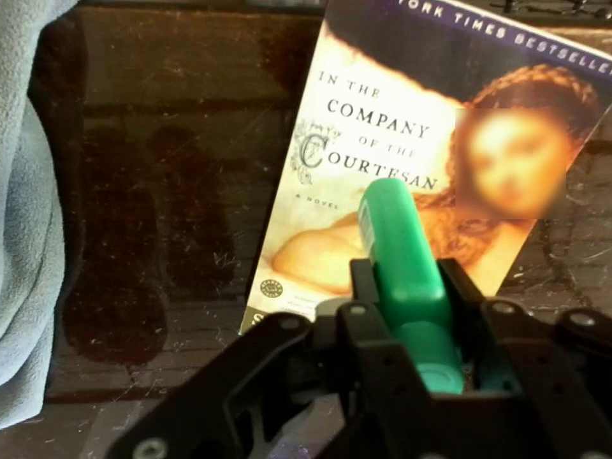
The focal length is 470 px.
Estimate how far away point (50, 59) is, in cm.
21.3
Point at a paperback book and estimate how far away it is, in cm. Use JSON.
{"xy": [382, 128], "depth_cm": 20.9}
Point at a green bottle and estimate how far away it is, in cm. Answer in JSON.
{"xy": [398, 229], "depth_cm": 16.4}
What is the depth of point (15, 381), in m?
0.308
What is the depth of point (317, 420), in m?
0.367
